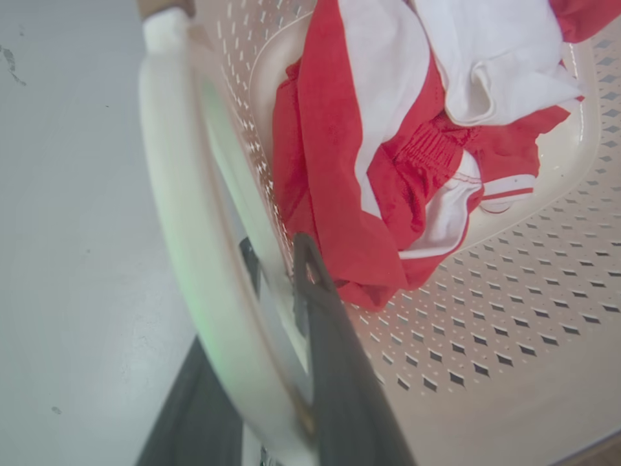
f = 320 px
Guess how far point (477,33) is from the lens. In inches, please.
6.3
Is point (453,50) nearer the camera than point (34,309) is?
Yes.
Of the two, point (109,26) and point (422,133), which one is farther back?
point (109,26)
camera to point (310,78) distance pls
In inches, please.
6.1
